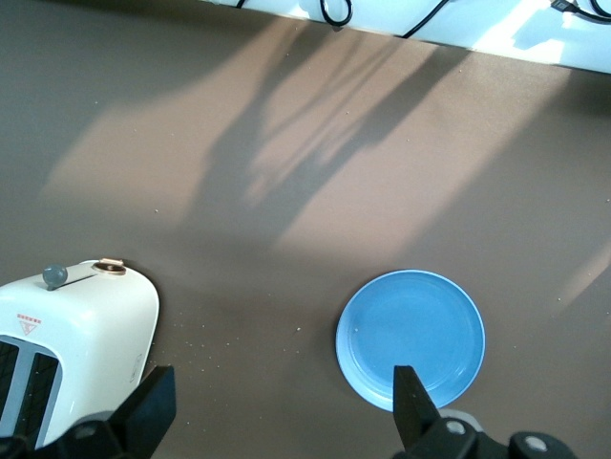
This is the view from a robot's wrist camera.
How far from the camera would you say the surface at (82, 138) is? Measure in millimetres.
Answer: 508mm
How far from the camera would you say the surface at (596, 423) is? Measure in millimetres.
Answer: 522mm
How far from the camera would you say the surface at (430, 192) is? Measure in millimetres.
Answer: 505mm
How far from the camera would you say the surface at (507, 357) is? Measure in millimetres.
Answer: 518mm
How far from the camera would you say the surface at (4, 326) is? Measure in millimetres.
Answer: 359mm
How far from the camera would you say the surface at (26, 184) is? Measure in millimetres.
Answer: 514mm
